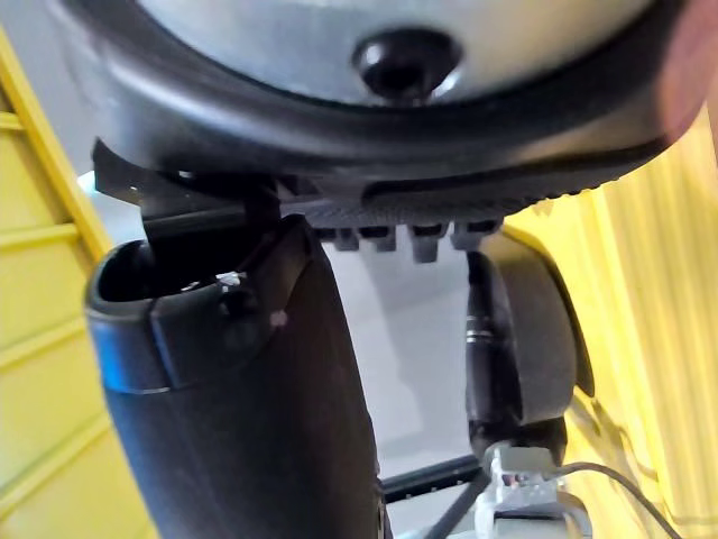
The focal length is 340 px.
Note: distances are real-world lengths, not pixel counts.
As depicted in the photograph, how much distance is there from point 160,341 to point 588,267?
151 millimetres

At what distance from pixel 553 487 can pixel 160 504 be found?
9.86 inches

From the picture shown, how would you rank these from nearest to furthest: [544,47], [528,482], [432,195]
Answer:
[544,47]
[432,195]
[528,482]

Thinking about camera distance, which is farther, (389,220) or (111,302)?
(389,220)

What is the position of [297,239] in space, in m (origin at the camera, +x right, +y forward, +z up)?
(-0.014, 0.069, 0.007)

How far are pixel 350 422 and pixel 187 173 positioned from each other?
0.208 ft

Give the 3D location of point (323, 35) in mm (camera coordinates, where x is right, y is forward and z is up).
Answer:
(-6, 44, 31)

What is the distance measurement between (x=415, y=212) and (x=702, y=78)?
0.052 meters

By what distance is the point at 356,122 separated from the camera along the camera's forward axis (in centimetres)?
5.3

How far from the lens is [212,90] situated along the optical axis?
51 mm

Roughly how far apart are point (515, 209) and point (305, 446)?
0.211ft

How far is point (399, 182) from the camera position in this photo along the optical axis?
67mm

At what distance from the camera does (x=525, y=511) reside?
0.227 metres

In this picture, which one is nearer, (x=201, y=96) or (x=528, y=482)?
(x=201, y=96)

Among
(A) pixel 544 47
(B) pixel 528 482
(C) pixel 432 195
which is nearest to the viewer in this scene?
(A) pixel 544 47

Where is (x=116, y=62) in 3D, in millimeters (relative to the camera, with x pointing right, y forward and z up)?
(-36, 49, 31)

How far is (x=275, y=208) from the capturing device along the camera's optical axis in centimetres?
6.9

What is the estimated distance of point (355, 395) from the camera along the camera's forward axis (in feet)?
0.272

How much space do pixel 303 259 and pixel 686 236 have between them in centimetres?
12.6

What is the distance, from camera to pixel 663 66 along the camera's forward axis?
4.8cm

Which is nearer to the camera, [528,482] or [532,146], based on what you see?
[532,146]

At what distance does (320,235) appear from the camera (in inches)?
3.77

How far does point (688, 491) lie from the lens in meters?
0.158
